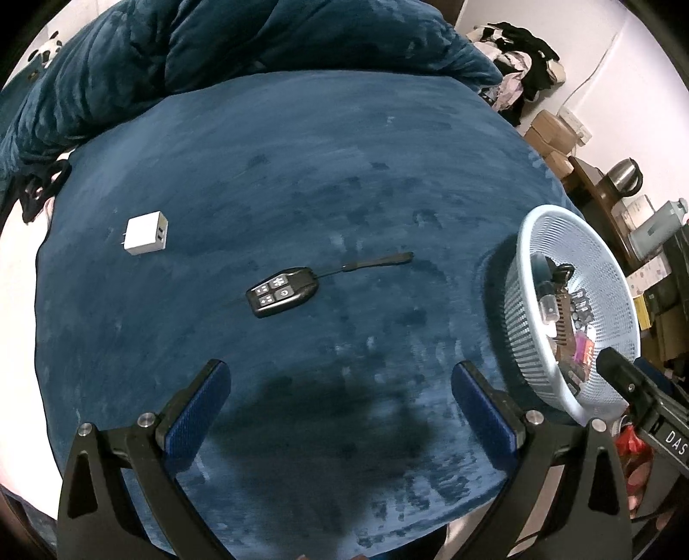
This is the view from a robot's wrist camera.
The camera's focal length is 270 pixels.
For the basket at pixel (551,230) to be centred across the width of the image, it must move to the left.
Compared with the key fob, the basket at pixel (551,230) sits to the right in the photo.
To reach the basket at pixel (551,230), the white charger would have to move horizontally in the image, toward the right.
